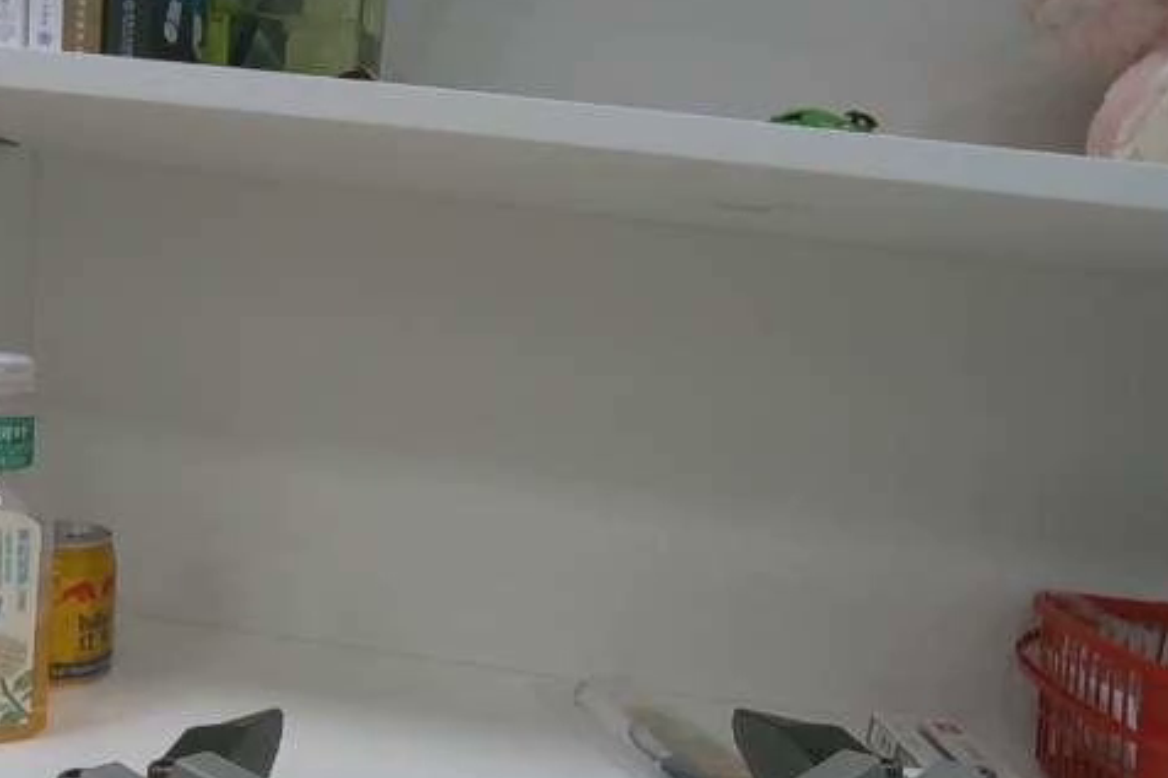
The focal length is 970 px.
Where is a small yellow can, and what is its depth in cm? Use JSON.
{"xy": [82, 543], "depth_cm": 58.3}
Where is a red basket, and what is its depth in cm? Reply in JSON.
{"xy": [1139, 678], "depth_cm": 51.2}
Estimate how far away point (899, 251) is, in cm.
62.7
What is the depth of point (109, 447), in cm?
70.9
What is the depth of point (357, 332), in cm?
67.3
